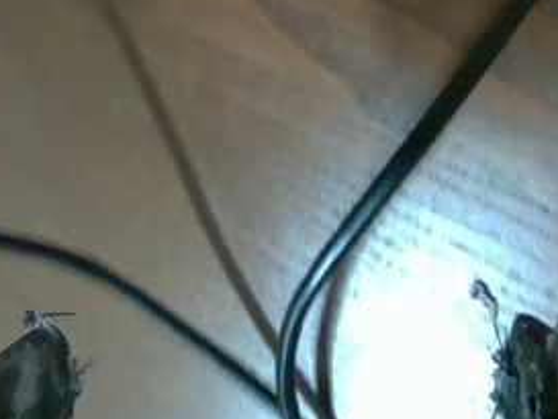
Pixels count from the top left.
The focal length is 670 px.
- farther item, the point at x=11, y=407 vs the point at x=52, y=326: the point at x=52, y=326
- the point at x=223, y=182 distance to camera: 17.1 centimetres
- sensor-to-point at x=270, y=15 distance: 15.1 centimetres
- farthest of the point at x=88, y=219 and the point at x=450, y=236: the point at x=88, y=219
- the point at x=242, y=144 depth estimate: 16.5 centimetres
